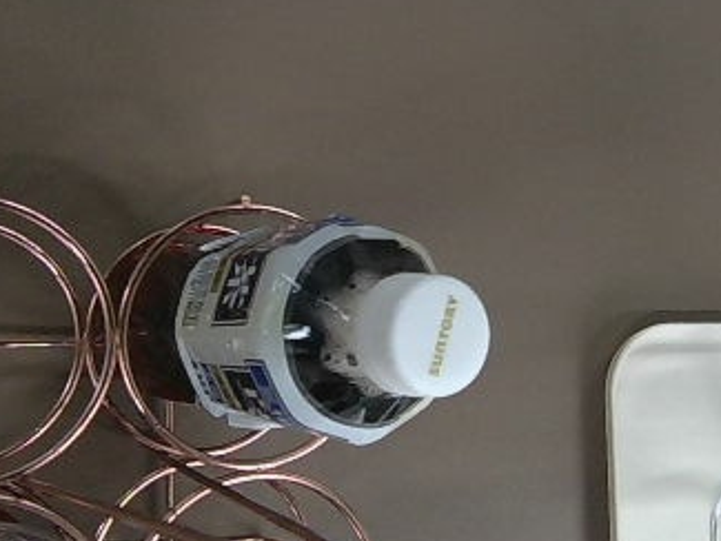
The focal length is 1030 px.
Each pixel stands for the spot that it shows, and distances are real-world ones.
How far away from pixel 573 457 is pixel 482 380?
61 mm

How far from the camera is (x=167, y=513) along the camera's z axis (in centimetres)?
43.4

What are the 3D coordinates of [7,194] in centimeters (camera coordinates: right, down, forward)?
(-14.5, -3.1, 42.8)

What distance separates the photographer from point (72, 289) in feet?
1.41

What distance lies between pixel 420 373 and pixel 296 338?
0.04m

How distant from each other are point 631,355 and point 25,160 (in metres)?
0.30

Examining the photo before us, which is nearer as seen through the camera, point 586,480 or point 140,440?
point 140,440

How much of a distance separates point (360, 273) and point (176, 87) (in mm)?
213

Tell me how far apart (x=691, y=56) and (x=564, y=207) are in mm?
112

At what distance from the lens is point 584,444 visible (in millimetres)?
501

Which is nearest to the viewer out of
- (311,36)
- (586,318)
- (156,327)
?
(156,327)

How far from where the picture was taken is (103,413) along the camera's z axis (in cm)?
43.1

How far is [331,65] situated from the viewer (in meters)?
0.47

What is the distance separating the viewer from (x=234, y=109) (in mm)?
460

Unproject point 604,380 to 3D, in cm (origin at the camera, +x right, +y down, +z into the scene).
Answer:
(12.1, 5.4, 50.7)

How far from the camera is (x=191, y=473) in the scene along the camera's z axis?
1.427 feet

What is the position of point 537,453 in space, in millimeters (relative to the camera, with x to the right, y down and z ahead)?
(85, 88, 493)

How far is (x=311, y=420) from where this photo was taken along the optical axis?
27.5 cm

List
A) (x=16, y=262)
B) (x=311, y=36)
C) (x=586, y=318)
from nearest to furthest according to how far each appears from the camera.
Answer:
(x=16, y=262)
(x=311, y=36)
(x=586, y=318)

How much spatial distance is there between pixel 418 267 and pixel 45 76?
229 mm

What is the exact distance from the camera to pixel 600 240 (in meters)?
0.51

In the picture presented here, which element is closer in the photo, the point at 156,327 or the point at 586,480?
the point at 156,327

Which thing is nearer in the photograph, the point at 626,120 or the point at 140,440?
the point at 140,440
